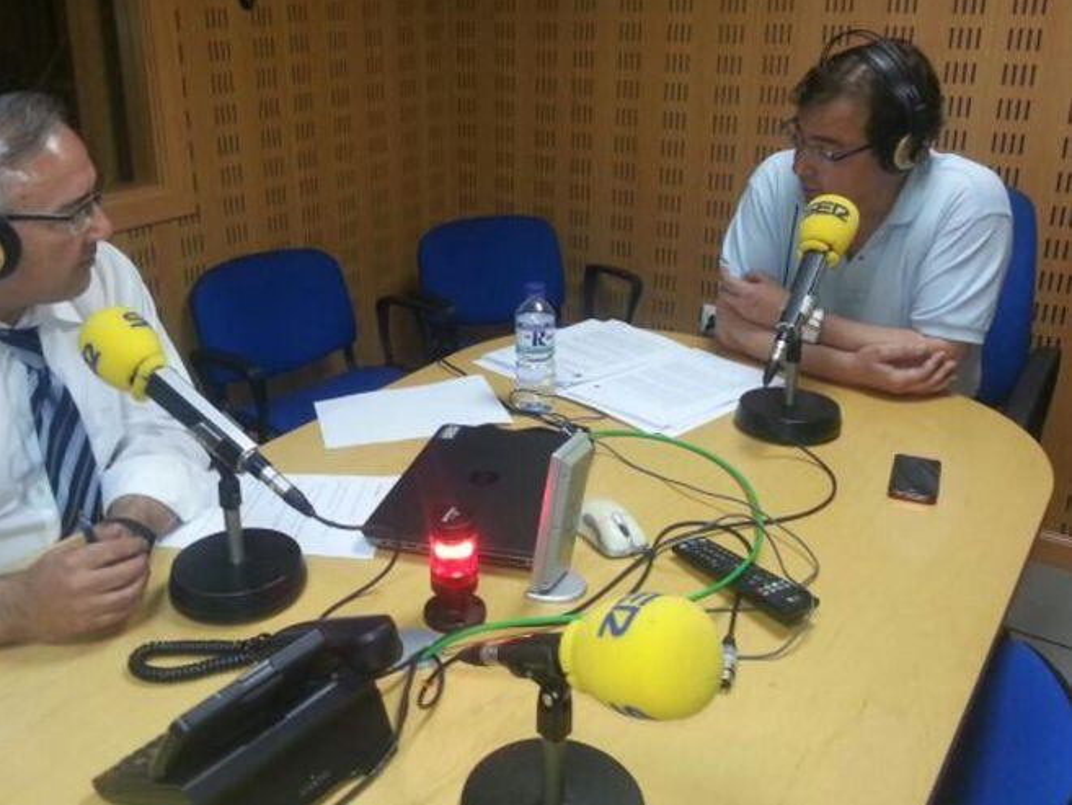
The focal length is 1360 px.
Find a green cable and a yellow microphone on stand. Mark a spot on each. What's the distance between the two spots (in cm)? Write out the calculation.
Green cable: at (694, 596), depth ≈ 165.6 cm
Yellow microphone on stand: at (239, 549), depth ≈ 168.2 cm
Offset across the image ≈ 56.2 cm
Depth offset = 168.2 − 165.6 = 2.6 cm
Straight-line distance = √(offset across the image² + depth offset²) = √(56.2² + 2.6²) = 56.3 cm
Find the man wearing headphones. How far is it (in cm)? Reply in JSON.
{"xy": [896, 242], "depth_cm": 234.9}
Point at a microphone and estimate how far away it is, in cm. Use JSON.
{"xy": [625, 655], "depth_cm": 118.1}
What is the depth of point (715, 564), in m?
1.70
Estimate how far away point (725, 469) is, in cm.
197.1
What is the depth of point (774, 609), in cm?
160.9
